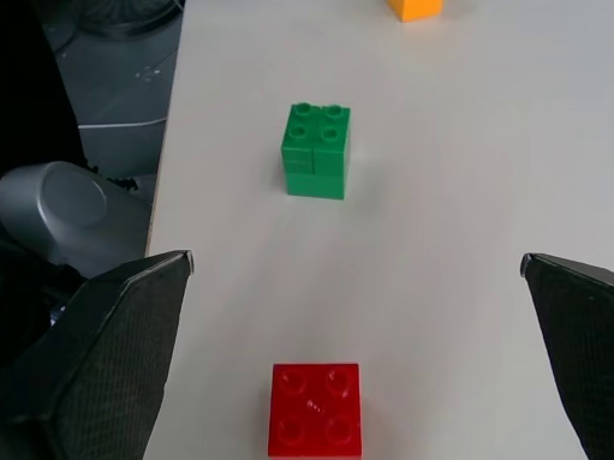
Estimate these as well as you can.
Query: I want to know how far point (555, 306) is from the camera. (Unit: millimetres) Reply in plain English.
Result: From where the picture was taken, point (555, 306) is about 87 mm away.
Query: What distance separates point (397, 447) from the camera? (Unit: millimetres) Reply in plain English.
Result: Point (397, 447) has a depth from the camera of 180 mm.
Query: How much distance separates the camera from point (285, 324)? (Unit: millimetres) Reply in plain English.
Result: Along the camera's viewing axis, point (285, 324) is 213 mm out.
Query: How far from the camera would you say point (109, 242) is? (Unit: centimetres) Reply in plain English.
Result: Point (109, 242) lies at roughly 42.1 cm from the camera.
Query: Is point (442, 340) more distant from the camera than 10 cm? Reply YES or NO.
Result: YES
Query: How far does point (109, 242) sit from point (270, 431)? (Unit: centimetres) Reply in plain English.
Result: A straight line from point (270, 431) to point (109, 242) would be 31.4 cm long.
